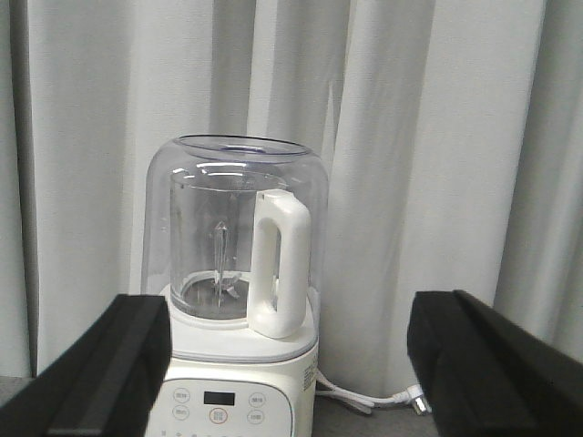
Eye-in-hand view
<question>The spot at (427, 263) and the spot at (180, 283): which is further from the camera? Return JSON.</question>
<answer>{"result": "spot at (427, 263)"}</answer>
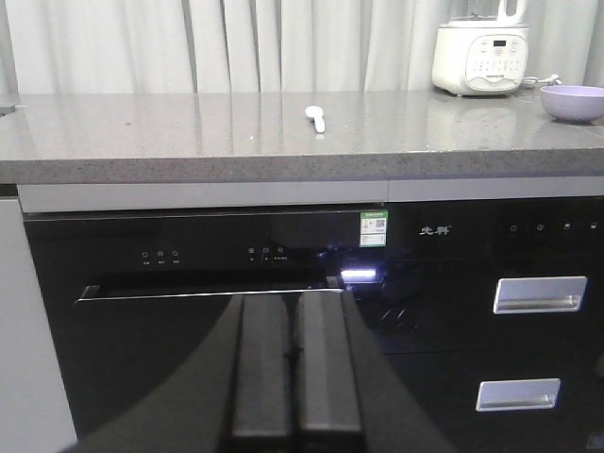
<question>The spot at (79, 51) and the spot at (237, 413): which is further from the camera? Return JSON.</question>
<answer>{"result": "spot at (79, 51)"}</answer>
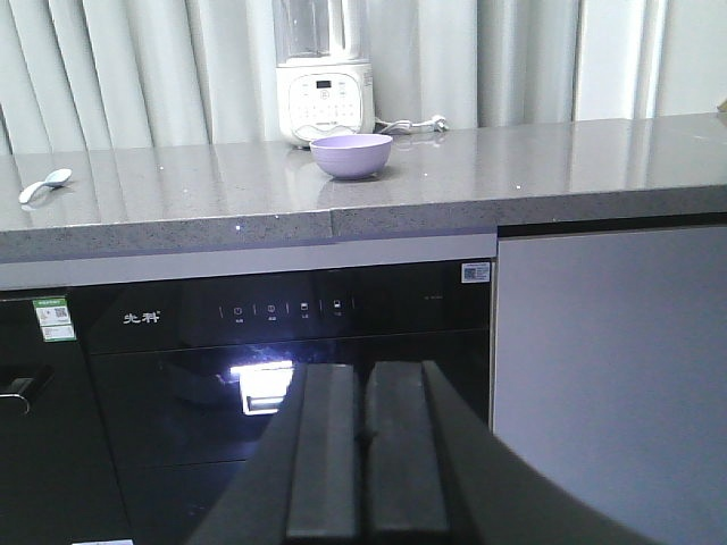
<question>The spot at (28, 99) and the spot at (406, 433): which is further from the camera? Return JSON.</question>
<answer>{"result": "spot at (28, 99)"}</answer>
